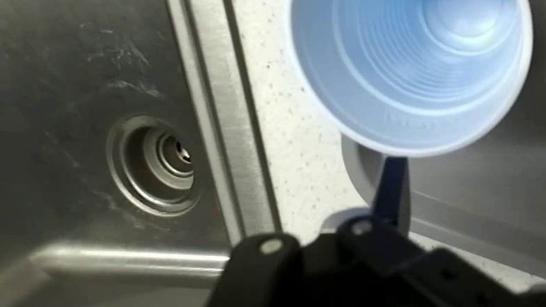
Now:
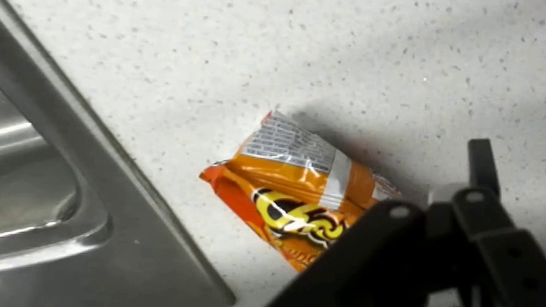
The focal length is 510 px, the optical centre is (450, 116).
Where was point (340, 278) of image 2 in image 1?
on the gripper
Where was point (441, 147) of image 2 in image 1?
out of view
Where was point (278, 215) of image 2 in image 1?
out of view
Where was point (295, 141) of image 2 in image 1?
out of view
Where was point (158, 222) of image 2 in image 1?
out of view
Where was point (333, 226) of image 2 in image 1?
out of view
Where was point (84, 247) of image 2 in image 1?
out of view
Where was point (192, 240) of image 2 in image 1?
out of view
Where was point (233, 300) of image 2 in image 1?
out of view
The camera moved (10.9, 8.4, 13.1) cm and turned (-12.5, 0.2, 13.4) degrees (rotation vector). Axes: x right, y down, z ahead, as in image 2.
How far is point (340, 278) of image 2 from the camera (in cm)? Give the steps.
Match in image 1: it moves with the camera, so can't triangulate
Depth: about 9.6 cm
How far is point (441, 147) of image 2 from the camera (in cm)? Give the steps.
Match in image 1: out of view, so can't triangulate
Depth: about 27.4 cm
